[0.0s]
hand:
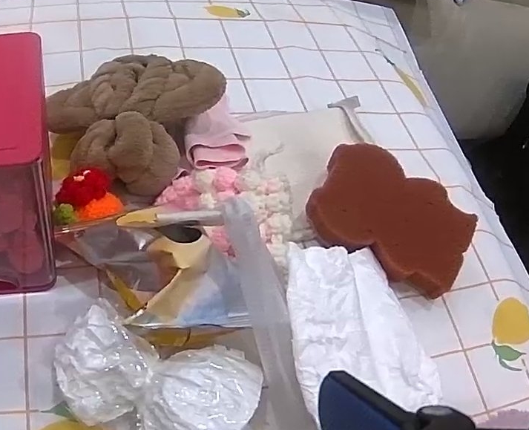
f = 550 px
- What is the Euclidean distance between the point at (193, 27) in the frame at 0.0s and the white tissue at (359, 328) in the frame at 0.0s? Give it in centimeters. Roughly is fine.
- 39 cm
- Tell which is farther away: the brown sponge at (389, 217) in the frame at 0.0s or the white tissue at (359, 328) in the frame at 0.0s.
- the brown sponge
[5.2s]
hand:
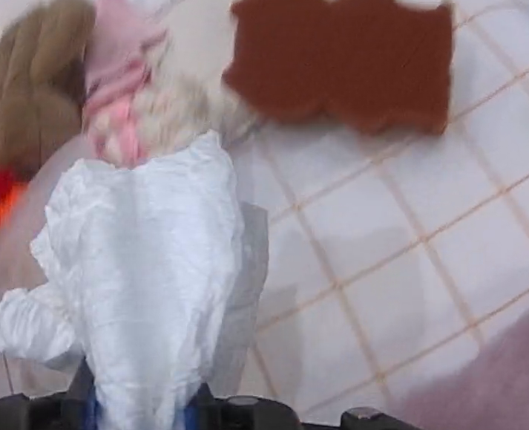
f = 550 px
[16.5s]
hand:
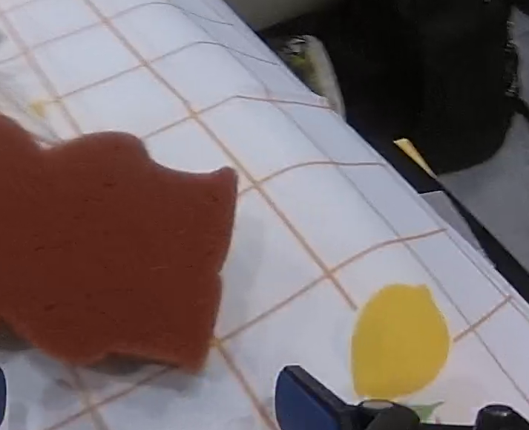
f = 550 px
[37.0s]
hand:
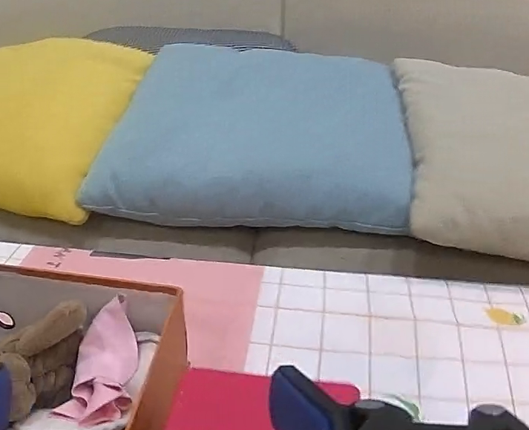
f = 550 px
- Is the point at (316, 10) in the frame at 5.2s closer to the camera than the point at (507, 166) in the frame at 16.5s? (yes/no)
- yes
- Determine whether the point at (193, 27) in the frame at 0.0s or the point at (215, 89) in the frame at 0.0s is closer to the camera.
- the point at (215, 89) in the frame at 0.0s
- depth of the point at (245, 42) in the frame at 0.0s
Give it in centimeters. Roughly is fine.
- 58 cm
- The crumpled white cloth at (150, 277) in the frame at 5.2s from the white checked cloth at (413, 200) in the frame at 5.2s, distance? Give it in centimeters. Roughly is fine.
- 20 cm
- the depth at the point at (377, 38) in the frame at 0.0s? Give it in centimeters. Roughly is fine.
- 67 cm
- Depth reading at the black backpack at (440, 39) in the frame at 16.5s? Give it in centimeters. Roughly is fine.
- 67 cm
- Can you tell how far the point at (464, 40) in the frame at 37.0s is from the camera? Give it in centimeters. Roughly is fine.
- 123 cm
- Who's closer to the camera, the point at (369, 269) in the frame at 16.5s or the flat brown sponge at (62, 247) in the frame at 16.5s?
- the flat brown sponge at (62, 247) in the frame at 16.5s
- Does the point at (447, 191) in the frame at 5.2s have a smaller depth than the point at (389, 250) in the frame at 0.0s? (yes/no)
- yes
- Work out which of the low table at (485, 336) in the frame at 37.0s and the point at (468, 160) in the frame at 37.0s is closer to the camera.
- the low table at (485, 336) in the frame at 37.0s
